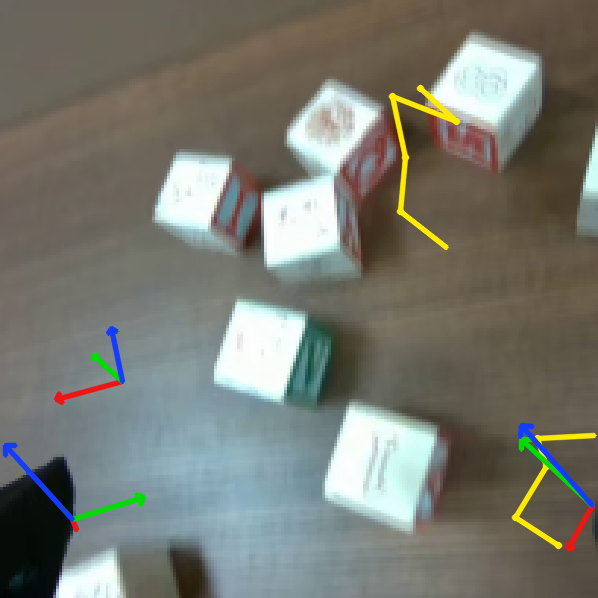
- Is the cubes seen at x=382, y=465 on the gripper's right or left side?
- Right
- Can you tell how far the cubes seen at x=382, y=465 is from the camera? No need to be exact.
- 166 mm
